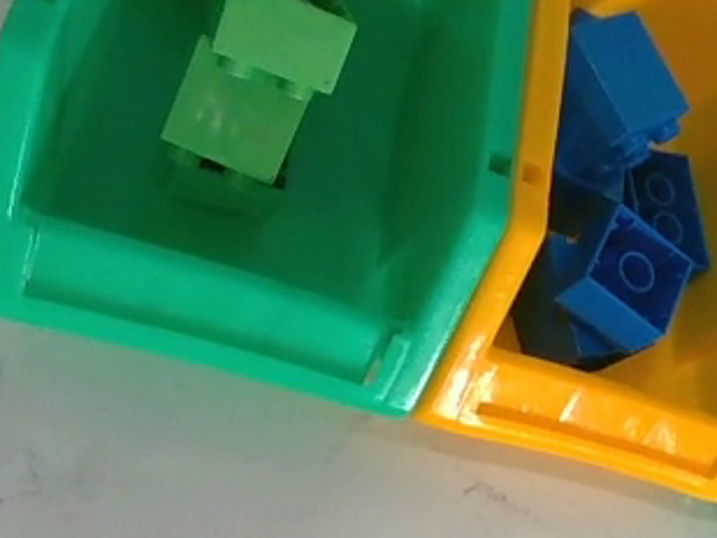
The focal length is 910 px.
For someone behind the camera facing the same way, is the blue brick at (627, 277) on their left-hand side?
no
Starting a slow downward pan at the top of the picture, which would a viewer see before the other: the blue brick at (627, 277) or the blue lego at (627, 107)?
the blue lego
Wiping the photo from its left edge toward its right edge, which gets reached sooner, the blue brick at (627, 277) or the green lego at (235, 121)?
the green lego
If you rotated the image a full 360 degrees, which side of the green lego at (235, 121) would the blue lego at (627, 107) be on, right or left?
right
